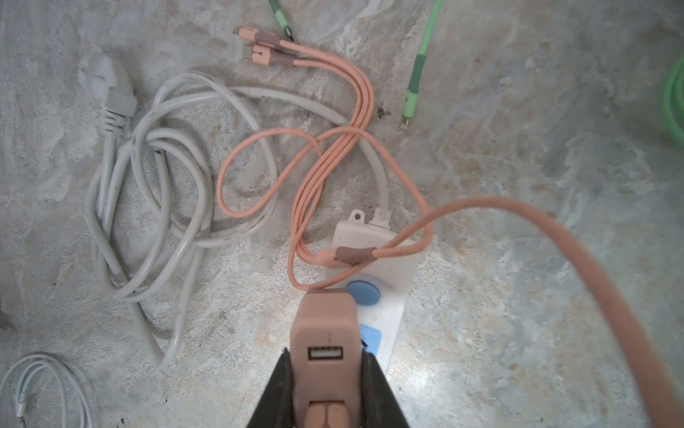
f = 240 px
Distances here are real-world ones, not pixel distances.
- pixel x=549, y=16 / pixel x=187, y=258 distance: 298mm
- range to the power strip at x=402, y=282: 143mm
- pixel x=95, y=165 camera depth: 213mm
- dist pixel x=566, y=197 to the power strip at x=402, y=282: 117mm
